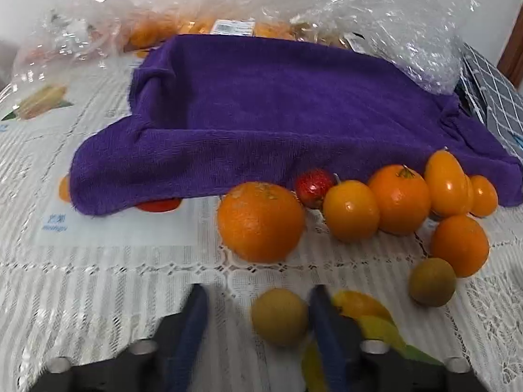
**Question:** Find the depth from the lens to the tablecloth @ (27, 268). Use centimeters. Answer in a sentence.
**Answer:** Relative to the camera, the tablecloth @ (27, 268) sits at a depth of 11.8 cm.

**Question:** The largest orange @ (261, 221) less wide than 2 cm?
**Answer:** no

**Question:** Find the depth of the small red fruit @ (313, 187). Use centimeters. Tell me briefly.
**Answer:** The small red fruit @ (313, 187) sits 16.2 cm from the camera.

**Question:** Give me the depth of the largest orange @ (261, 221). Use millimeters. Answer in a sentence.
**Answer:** Measured from the camera, the largest orange @ (261, 221) is 126 mm away.

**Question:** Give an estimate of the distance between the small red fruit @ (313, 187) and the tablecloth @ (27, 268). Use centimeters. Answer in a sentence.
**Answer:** Measured point to point, the small red fruit @ (313, 187) and the tablecloth @ (27, 268) are 16.8 cm apart.

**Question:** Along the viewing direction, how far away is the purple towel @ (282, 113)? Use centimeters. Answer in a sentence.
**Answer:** The camera is separated from the purple towel @ (282, 113) by 23.3 cm.

